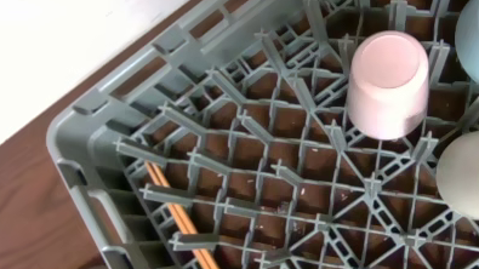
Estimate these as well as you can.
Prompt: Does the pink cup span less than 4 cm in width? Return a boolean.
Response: False

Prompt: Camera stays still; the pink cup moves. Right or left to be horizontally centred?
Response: Left.

